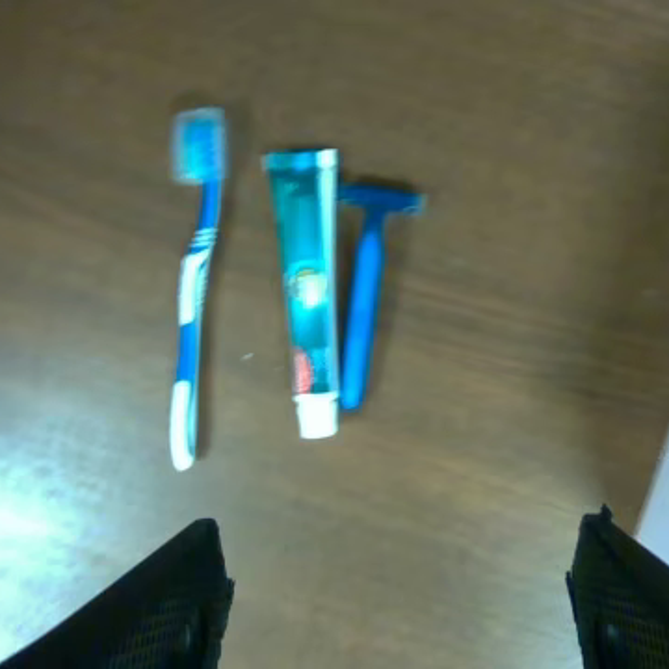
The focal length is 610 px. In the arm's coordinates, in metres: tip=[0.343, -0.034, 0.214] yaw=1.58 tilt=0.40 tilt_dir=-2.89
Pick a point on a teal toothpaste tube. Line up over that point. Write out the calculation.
Teal toothpaste tube: at (301, 170)
Going straight down, the gripper lands at: (444, 371)
Gap right in the image ≈ -0.073 m
Gap up in the image ≈ 0.103 m
Image right, in the arm's axes = (cos(yaw), sin(yaw)) = (cos(1.58), sin(1.58)) = (-0.009, 1.000)
Image up, in the arm's axes = (-sin(yaw), cos(yaw)) = (-1.000, -0.009)
Move = gap right × image right + gap up × image up = -0.073 × (-0.009, 1.000) + 0.103 × (-1.000, -0.009) = (-0.102, -0.074) m
Goal = tip + move = (0.343, -0.034) + (-0.102, -0.074) = (0.241, -0.108) m
Length of the move = √((-0.102)² + (-0.074)²) = 0.126 m
Lined up before the move (within 0.02 m)? 0.126 ≥ 0.02, so no
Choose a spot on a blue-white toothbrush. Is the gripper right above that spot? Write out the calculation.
Blue-white toothbrush: at (199, 127)
Going straight down, the gripper lands at: (444, 371)
Gap right in the image ≈ -0.126 m
Gap up in the image ≈ 0.124 m
Image right, in the arm's axes = (cos(yaw), sin(yaw)) = (cos(1.58), sin(1.58)) = (-0.009, 1.000)
Image up, in the arm's axes = (-sin(yaw), cos(yaw)) = (-1.000, -0.009)
Move = gap right × image right + gap up × image up = -0.126 × (-0.009, 1.000) + 0.124 × (-1.000, -0.009) = (-0.123, -0.127) m
Goal = tip + move = (0.343, -0.034) + (-0.123, -0.127) = (0.220, -0.161) m
Length of the move = √((-0.123)² + (-0.127)²) = 0.177 m
Lined up (within 0.02 m)? 0.177 ≥ 0.02, so no
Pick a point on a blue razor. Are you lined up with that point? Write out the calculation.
Blue razor: at (380, 201)
Going straight down, the gripper lands at: (444, 371)
Gap right in the image ≈ -0.033 m
Gap up in the image ≈ 0.087 m
Image right, in the arm's axes = (cos(yaw), sin(yaw)) = (cos(1.58), sin(1.58)) = (-0.009, 1.000)
Image up, in the arm's axes = (-sin(yaw), cos(yaw)) = (-1.000, -0.009)
Move = gap right × image right + gap up × image up = -0.033 × (-0.009, 1.000) + 0.087 × (-1.000, -0.009) = (-0.087, -0.034) m
Goal = tip + move = (0.343, -0.034) + (-0.087, -0.034) = (0.256, -0.068) m
Length of the move = √((-0.087)² + (-0.034)²) = 0.093 m
Lined up (within 0.02 m)? 0.093 ≥ 0.02, so no
